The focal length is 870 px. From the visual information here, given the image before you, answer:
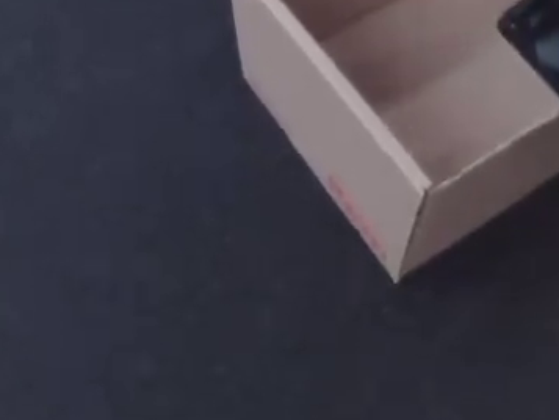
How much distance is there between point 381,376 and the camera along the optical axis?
35.3 centimetres

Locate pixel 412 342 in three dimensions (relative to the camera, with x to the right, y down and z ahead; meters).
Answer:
(0.056, 0.056, 0.359)

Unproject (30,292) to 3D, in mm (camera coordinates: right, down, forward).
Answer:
(-110, 37, 369)

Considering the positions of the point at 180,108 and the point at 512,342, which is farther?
the point at 180,108

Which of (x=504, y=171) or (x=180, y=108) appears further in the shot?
(x=180, y=108)

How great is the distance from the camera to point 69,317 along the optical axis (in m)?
0.364

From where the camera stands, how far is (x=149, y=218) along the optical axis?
15.09 inches

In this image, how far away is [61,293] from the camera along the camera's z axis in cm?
36.9

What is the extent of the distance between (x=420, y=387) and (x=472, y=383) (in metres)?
0.022

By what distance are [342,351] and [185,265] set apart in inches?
3.04

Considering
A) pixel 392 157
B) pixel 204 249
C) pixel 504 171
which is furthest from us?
pixel 204 249

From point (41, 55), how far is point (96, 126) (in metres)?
0.054

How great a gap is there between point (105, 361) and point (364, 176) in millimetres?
133

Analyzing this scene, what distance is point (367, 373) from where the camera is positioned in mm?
354

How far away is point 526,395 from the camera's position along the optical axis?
1.142ft

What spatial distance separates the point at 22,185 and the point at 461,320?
0.208m

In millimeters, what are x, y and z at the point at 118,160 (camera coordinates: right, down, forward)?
(-74, -22, 395)

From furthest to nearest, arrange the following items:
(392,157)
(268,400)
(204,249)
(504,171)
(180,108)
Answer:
(180,108) → (204,249) → (268,400) → (504,171) → (392,157)

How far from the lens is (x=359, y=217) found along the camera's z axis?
1.209ft

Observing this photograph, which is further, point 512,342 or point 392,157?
point 512,342

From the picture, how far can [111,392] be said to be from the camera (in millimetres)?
351

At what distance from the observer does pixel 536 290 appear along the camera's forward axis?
367 mm

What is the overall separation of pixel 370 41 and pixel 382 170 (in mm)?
129
